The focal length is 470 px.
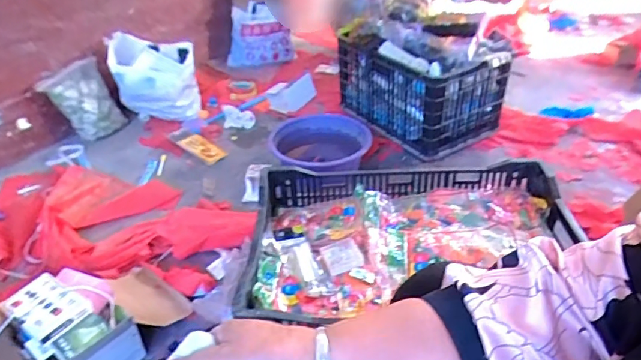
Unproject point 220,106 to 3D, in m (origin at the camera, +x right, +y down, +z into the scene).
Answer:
(-0.406, -0.299, 1.926)

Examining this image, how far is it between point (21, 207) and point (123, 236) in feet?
1.584

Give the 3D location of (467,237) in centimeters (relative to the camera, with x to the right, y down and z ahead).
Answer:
(27.2, 10.7, 87.6)

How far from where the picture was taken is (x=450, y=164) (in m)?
1.499

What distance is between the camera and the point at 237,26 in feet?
8.357

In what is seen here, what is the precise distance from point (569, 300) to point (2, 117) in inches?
68.17

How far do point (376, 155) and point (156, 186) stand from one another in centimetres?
65.4

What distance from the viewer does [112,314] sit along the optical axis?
0.882 meters

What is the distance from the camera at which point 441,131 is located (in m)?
1.403

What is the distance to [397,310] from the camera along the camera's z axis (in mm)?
353

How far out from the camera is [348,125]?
1.571 m

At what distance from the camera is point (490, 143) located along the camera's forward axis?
153.8 cm

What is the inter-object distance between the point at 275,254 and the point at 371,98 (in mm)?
831

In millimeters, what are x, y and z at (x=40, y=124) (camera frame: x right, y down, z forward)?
(-961, -191, 1628)

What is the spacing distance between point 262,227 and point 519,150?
0.902 meters

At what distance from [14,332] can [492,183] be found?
0.952 m

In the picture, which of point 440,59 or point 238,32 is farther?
point 238,32

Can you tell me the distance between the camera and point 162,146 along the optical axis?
1.625 metres

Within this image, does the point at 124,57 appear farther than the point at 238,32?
No

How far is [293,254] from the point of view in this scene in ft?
2.773

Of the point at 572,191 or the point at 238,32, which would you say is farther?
the point at 238,32

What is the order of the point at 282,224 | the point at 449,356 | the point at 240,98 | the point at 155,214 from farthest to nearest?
the point at 240,98
the point at 155,214
the point at 282,224
the point at 449,356

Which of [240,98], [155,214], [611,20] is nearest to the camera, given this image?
[155,214]
